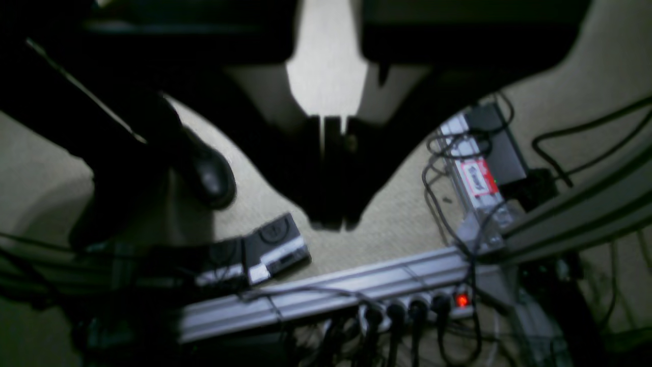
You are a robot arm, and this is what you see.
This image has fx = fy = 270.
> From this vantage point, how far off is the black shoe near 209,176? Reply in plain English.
Close to 25.5 inches.
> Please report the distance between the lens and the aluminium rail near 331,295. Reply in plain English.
Depth: 20.2 inches.
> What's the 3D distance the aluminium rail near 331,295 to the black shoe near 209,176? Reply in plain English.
The distance is about 15.5 inches.
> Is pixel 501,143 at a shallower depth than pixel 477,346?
no
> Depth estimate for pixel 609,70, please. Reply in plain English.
Pixel 609,70 sits about 27.8 inches away.
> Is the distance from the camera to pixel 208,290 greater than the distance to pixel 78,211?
no
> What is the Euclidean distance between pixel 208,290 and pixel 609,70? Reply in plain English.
It's about 44.2 inches.
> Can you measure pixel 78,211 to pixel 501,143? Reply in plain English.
Roughly 40.7 inches.
